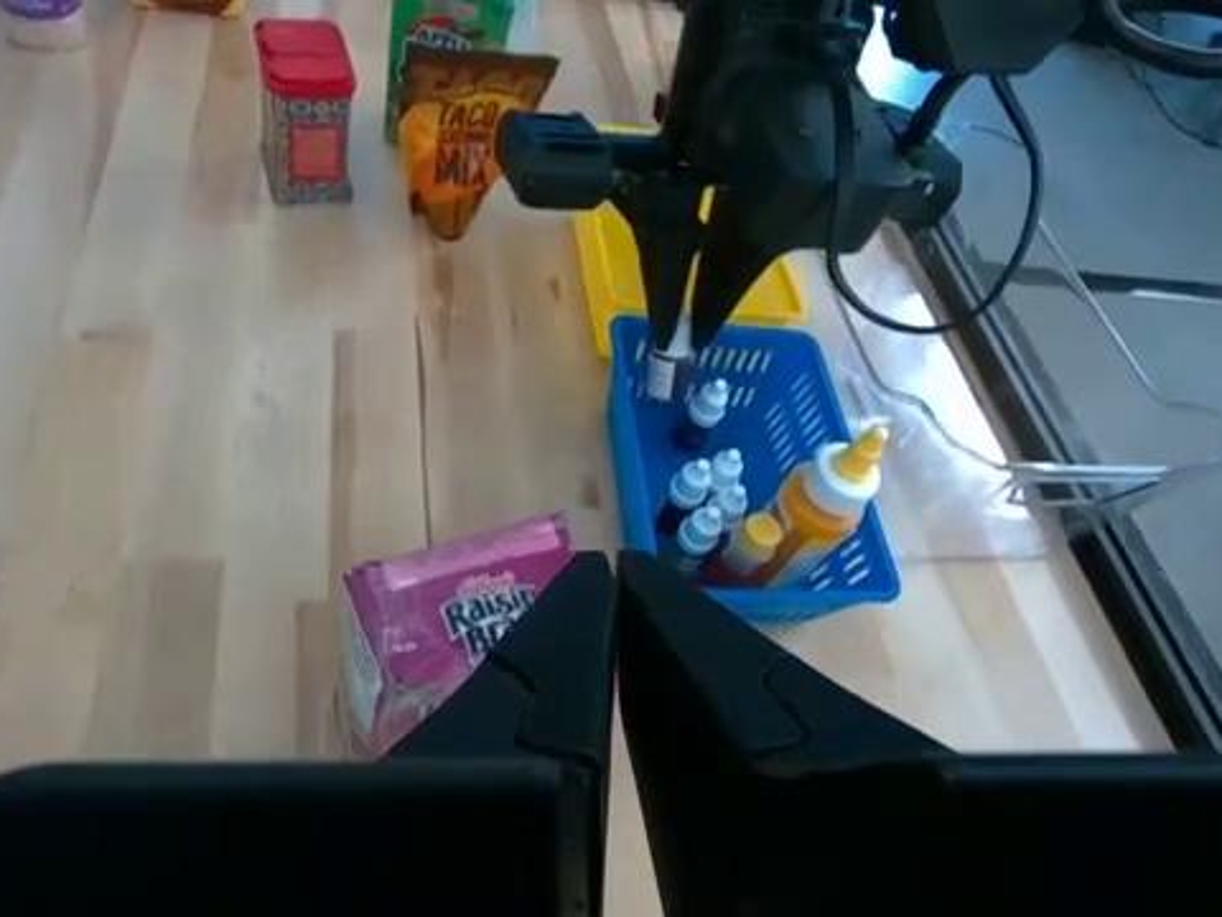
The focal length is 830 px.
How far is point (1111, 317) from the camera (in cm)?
204.6
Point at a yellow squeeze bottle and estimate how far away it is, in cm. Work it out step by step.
Pixel: (828, 487)
Edges: (783, 484), (855, 526)
Size in pixels = √((855 − 783)² + (526 − 484)²) = 83 px
Physical size ≈ 3.3 cm
Depth = focal length × physical size ÷ size in pixels = 830 × 3.3 ÷ 83 = 33.0 cm
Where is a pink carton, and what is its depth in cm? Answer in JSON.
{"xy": [439, 599], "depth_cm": 23.3}
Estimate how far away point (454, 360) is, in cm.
44.8
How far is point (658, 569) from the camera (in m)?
0.099
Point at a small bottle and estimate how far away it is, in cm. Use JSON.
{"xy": [711, 398], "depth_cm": 41.3}
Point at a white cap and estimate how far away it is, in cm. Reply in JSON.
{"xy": [703, 523], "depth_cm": 36.7}
